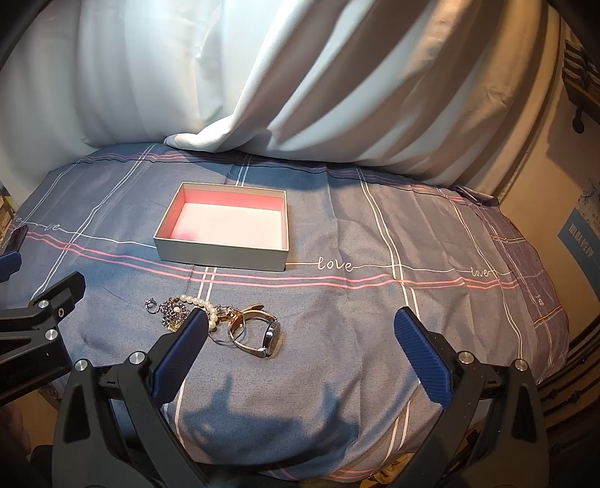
distance camera to the open pink-lined box seen at column 224, row 258 - 318 mm
camera-to-plaid bedsheet seen at column 337, row 338 distance - 279 mm
range to the spot at column 134, row 390 - 47 mm
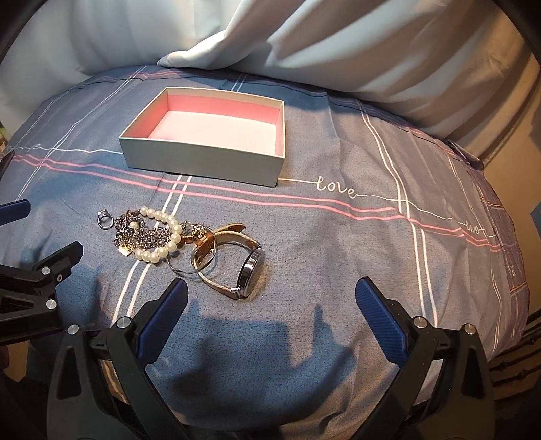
distance camera to the blue-grey striped bedsheet seen at column 338, row 237 - 222 mm
camera-to-wristwatch seen at column 250, row 270 distance - 153 mm
range to the spot at column 267, row 394 - 119 mm
